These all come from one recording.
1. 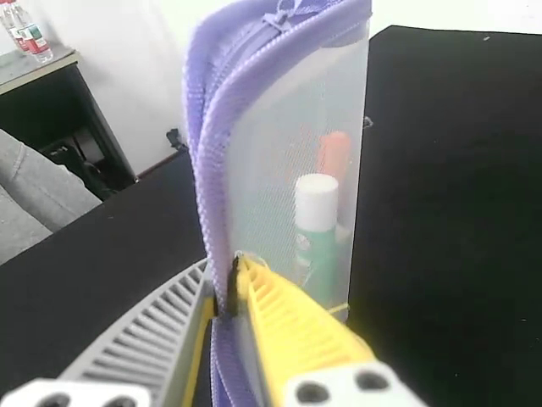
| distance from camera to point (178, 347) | 3.5 in. |
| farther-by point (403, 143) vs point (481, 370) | 7.3 in. |
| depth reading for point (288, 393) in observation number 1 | 2.9 in. |
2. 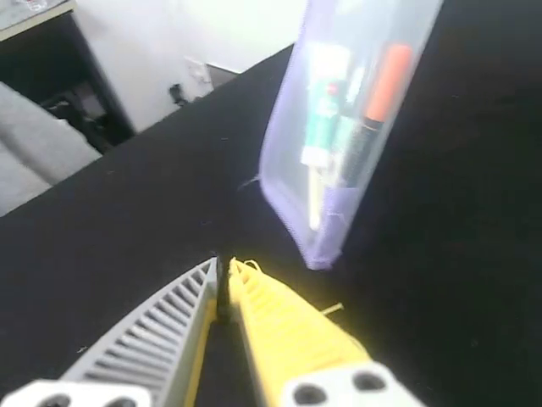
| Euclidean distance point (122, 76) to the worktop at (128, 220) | 51.8 in. |
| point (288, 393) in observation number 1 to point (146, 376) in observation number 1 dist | 1.2 in. |
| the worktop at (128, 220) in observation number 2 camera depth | 15.2 in. |
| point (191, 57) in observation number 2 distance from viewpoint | 62.4 in. |
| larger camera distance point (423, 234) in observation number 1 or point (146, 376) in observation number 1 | Point (423, 234) in observation number 1. |
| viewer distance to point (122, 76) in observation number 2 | 60.2 in. |
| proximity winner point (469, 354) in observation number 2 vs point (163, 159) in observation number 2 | Point (469, 354) in observation number 2. |
